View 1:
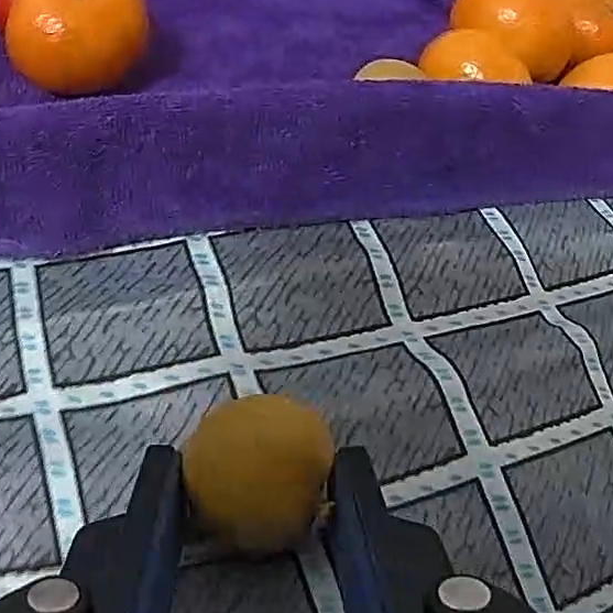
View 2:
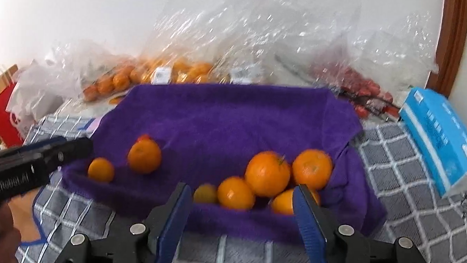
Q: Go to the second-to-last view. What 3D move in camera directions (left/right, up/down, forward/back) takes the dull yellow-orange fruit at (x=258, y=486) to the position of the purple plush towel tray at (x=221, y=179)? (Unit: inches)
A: Left by 0.3 inches, up by 2.3 inches, forward by 1.8 inches.
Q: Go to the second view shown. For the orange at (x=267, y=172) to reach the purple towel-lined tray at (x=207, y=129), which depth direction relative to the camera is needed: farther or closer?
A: Farther.
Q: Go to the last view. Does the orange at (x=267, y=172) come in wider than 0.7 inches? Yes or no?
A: Yes.
